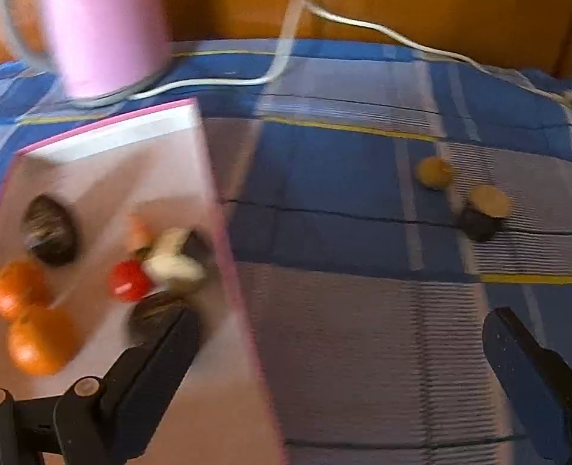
Next: the surface at <273, 406> or the surface at <361, 151>, which is closer to the camera?
=> The surface at <273, 406> is nearer.
How far off is the surface at <311, 202> from whoever took this picture? Use millimeters.
=> The depth is 267mm.
Say whether the surface at <276, 28> sits closer to the lens than the surface at <513, 274> does.
=> No.
Measure the surface at <513, 274> to the surface at <273, 406>, straight line. Use millimeters.
=> Around 177mm, point to point.
Estimate depth: the surface at <127, 174>. Use millimeters.
=> It's about 289mm away.
How far does the surface at <553, 214> lie from the point of view of this shot? Use millimeters.
=> About 251mm from the camera.
Tell me how far it is between the surface at <127, 174> and the surface at <276, 28>. Use millimeters.
=> Approximately 331mm.
If you measured straight from the surface at <361, 151> to the surface at <553, 214> with a ruler, what would you get? Use millimeters.
=> My estimate is 178mm.
